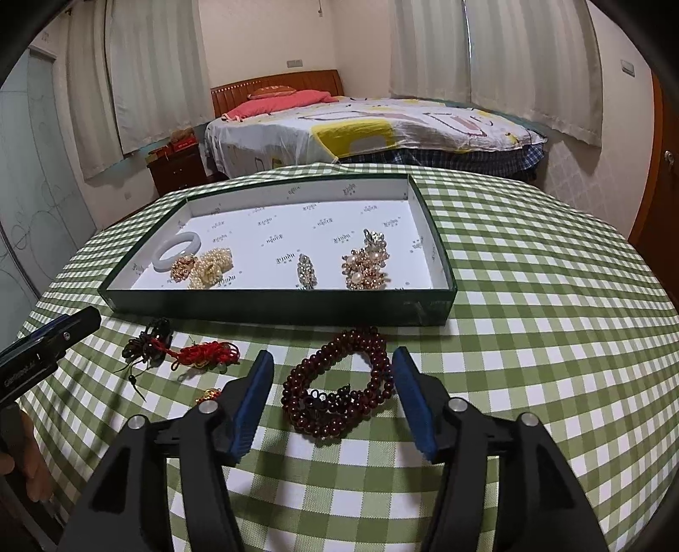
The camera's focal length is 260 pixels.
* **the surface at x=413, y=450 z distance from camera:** 4.4 in
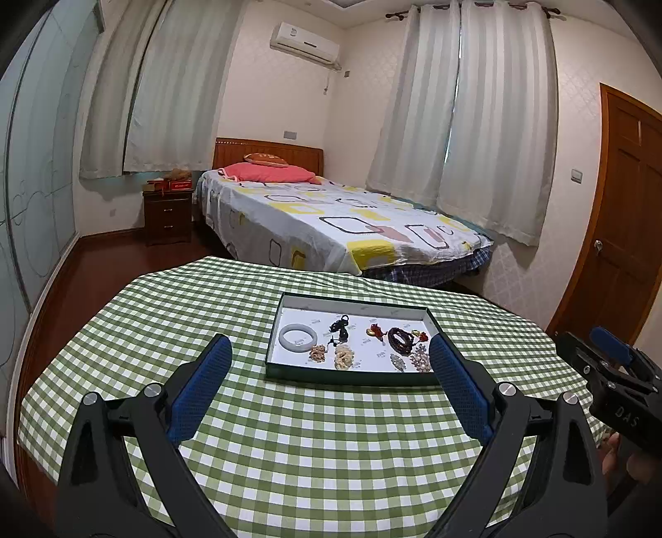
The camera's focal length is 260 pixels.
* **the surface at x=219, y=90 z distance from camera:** 69.9 in
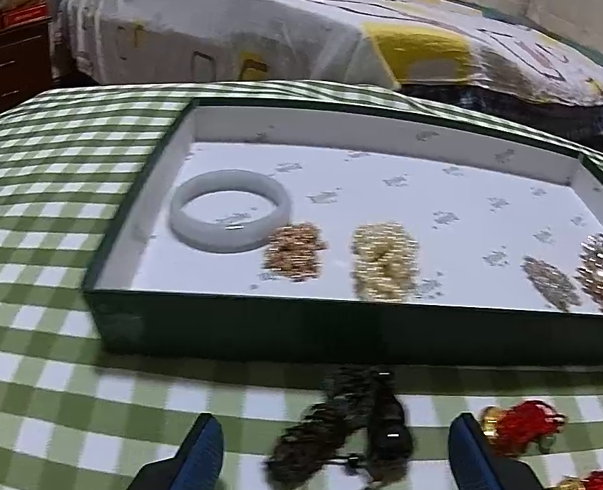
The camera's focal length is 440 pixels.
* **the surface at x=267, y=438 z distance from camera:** 5.4 in
